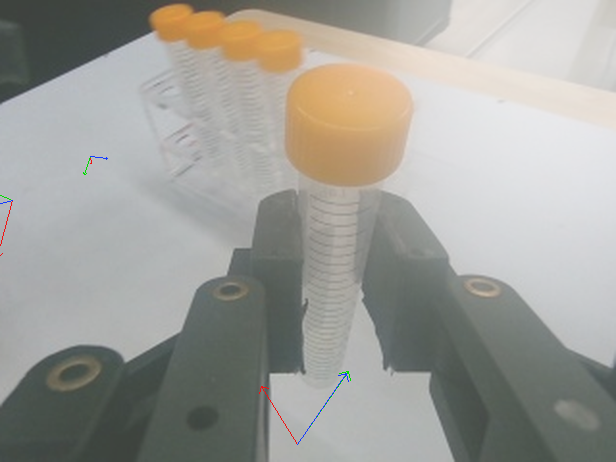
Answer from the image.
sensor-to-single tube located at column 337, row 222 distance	7.3 cm
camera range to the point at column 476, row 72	43.2 cm
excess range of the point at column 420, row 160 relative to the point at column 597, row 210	4.3 cm
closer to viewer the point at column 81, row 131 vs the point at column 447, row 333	the point at column 447, row 333
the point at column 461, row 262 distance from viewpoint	24.5 cm
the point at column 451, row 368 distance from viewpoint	7.3 cm
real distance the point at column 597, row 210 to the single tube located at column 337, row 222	26.3 cm
